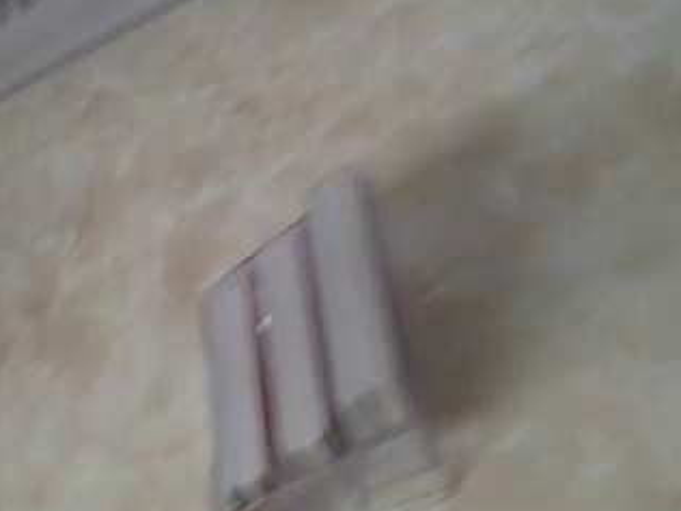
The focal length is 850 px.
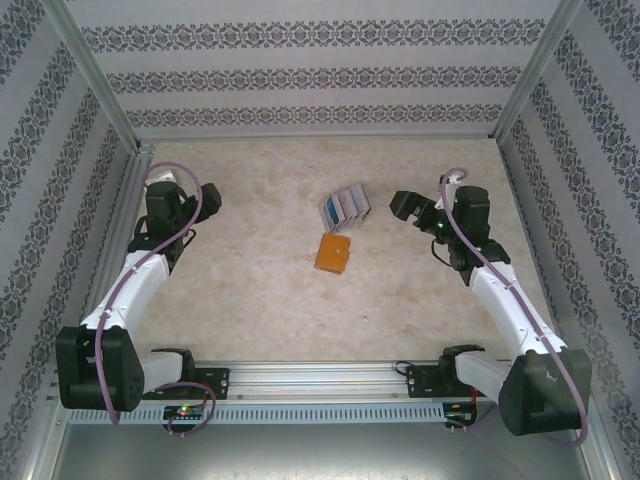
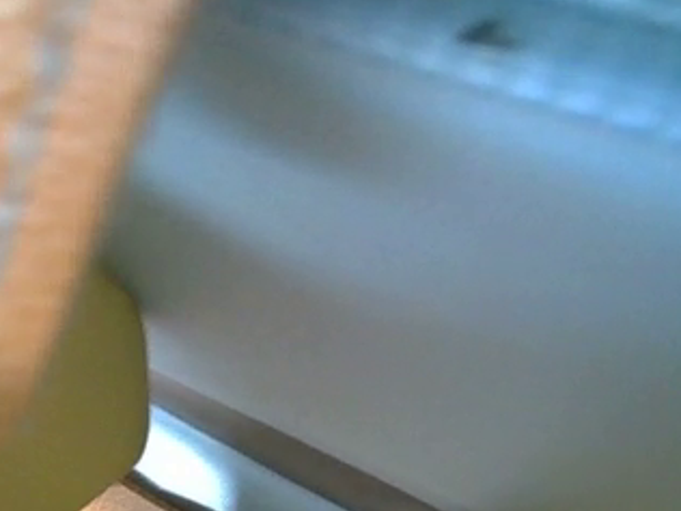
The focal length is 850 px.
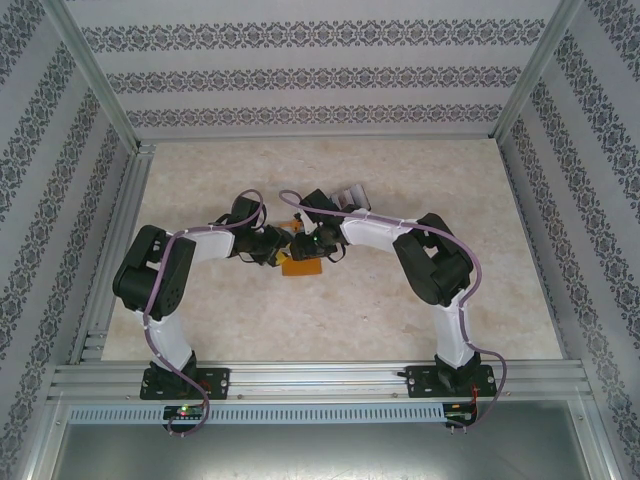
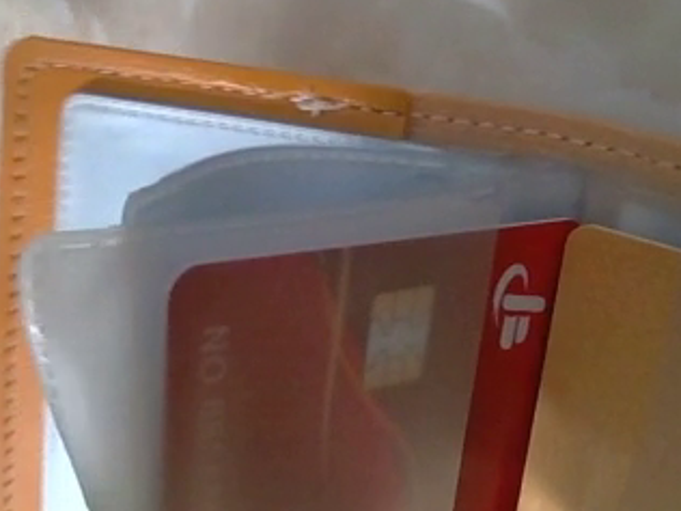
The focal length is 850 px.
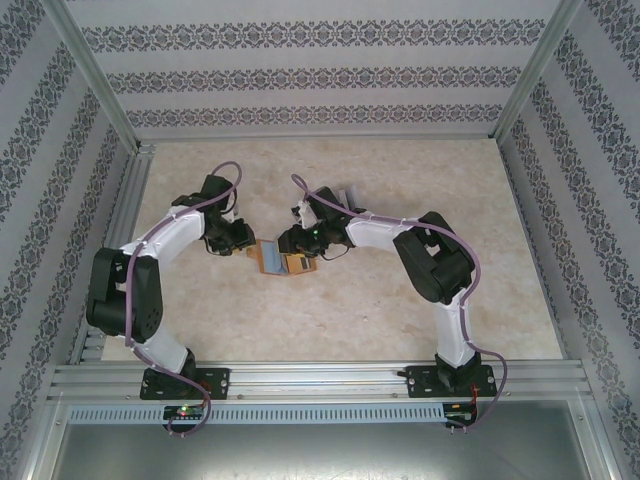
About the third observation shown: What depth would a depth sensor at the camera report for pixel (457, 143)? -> About 5.1 cm.
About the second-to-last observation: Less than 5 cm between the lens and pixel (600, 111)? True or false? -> False.
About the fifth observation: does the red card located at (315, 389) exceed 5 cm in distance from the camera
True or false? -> True.
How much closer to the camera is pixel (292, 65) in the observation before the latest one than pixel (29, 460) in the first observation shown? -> 32.2 cm.
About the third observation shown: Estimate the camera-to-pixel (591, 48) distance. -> About 4.4 cm.
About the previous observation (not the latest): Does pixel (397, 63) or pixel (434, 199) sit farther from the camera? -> Pixel (397, 63).
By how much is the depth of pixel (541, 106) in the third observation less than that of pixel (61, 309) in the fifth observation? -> 2.7 cm.
